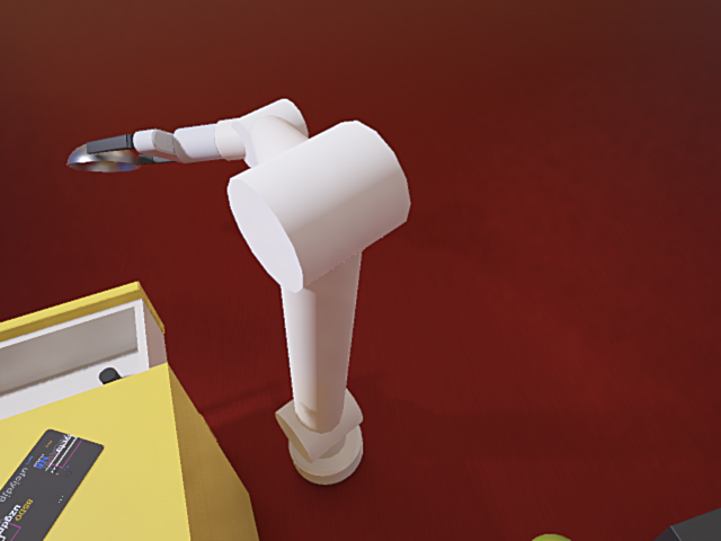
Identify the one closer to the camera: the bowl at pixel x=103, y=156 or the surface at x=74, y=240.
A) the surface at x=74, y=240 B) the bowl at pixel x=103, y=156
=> B)
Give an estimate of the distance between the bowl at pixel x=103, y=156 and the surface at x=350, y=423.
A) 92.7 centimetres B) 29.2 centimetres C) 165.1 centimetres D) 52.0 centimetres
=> D)
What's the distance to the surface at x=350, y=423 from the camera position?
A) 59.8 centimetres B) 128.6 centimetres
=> A)
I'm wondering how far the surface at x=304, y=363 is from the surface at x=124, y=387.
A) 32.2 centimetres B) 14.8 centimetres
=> B)
